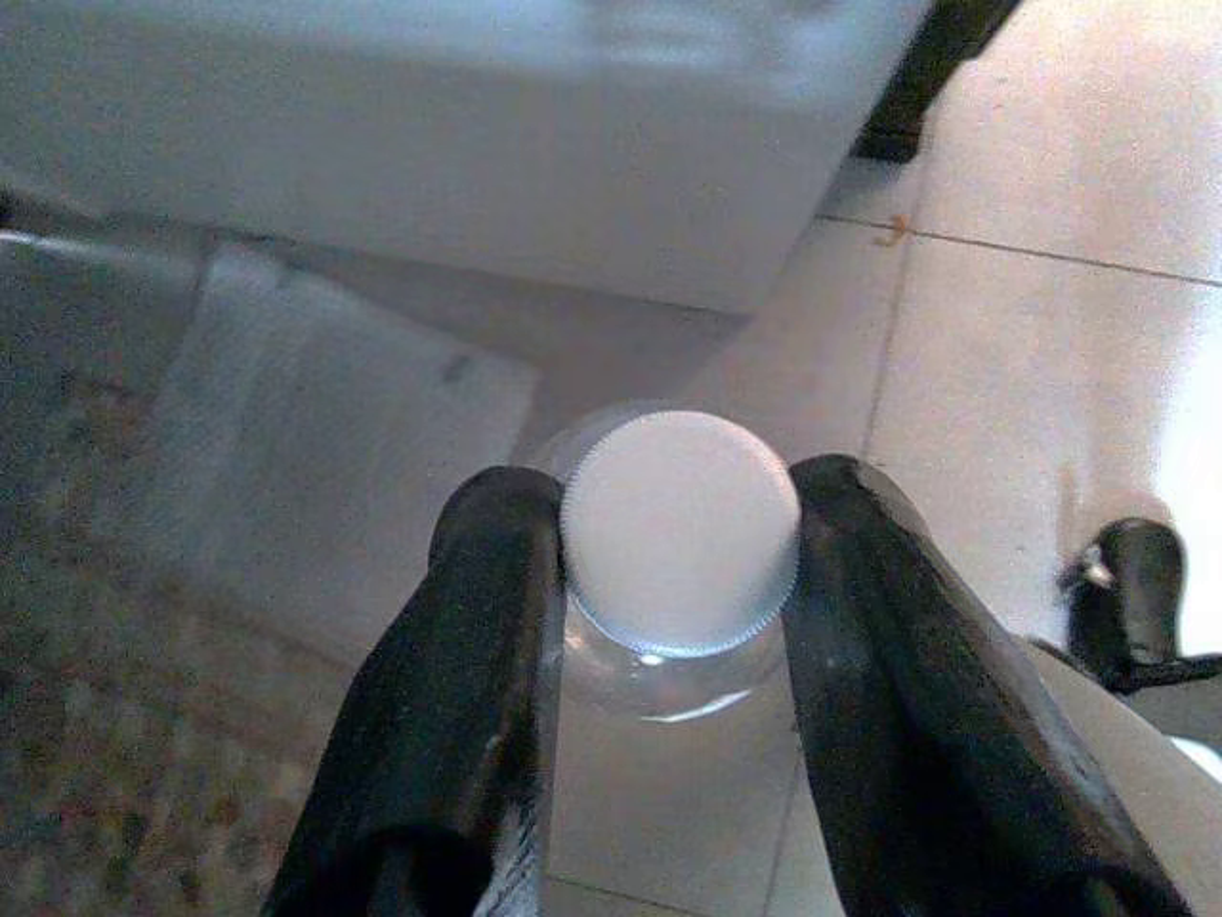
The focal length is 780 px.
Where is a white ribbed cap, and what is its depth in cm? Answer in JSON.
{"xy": [680, 505], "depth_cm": 9.0}
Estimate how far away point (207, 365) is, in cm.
65.0
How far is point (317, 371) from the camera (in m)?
0.641
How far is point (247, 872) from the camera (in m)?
0.677
